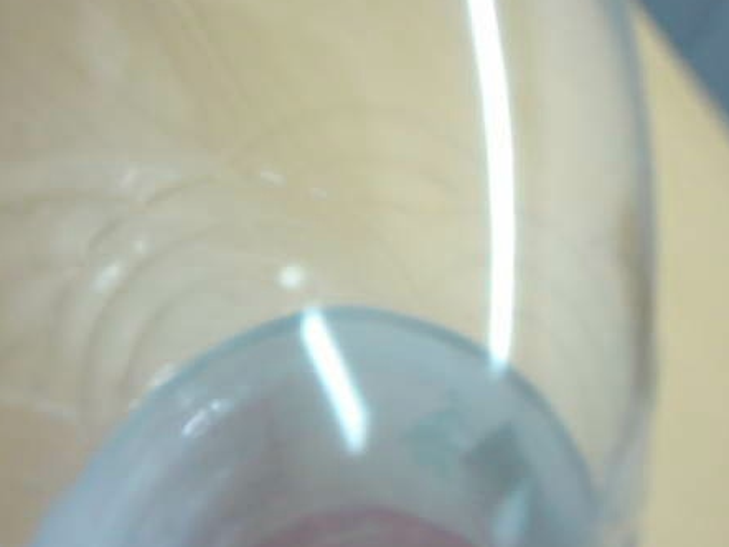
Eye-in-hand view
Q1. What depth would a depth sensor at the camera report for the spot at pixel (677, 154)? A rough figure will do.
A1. It's roughly 45 centimetres from the lens.

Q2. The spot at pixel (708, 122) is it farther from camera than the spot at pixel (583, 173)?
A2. Yes.

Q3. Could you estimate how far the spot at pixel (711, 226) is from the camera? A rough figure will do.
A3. The spot at pixel (711, 226) sits about 43 centimetres away.

